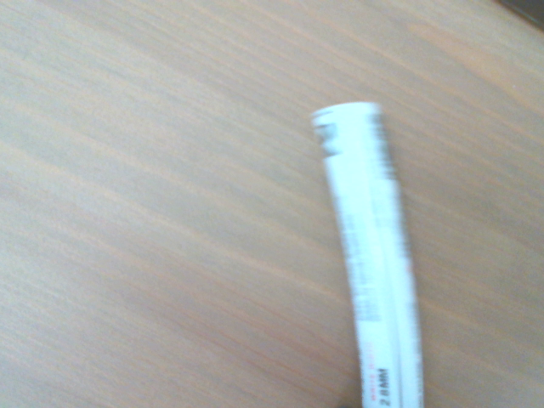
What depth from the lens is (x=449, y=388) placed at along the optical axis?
6.15 inches

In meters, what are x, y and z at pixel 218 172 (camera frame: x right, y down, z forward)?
(-0.017, -0.008, 0.160)

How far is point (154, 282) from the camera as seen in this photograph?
0.518 feet

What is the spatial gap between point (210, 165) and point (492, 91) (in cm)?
9.0

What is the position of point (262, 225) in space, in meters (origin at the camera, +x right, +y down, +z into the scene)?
(-0.003, 0.008, 0.160)

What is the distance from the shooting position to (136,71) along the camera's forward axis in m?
0.156

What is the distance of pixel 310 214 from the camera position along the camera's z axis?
0.522 ft

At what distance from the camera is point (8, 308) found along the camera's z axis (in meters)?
0.156

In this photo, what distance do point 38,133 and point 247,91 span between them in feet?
0.209

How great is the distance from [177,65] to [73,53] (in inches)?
1.20

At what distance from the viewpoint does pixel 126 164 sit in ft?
0.517

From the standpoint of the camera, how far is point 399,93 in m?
0.160

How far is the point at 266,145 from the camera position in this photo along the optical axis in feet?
0.524

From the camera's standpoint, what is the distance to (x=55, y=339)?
156 millimetres

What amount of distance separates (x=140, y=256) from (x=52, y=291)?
28 millimetres

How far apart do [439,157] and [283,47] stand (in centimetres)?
5.9

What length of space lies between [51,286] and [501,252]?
0.137 metres

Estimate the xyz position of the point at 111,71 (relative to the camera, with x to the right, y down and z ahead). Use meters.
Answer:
(-0.048, -0.038, 0.156)
